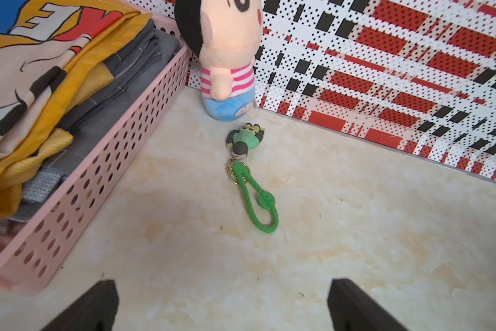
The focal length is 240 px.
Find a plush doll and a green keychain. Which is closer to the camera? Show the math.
Plush doll: at (217, 8), depth ~ 24.3 cm
Green keychain: at (245, 138), depth ~ 32.1 cm
Depths: 24.3 < 32.1
Answer: plush doll
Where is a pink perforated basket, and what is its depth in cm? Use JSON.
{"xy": [15, 269], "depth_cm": 14.6}
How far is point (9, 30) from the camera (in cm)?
24.6
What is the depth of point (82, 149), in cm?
20.2
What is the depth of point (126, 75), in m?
0.267
